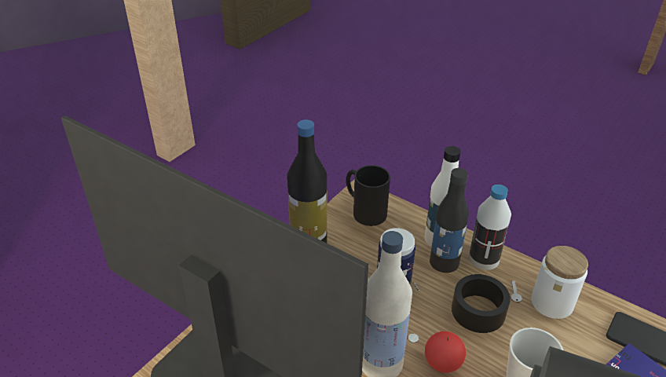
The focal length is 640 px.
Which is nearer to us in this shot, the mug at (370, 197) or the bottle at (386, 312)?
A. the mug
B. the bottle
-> B
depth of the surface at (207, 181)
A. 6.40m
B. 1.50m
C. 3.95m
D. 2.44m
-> D
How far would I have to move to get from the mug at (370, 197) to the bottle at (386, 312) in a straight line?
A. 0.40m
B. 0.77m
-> A
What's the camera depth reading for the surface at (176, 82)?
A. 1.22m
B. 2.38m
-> B
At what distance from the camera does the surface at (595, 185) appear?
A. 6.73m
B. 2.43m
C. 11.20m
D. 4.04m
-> B
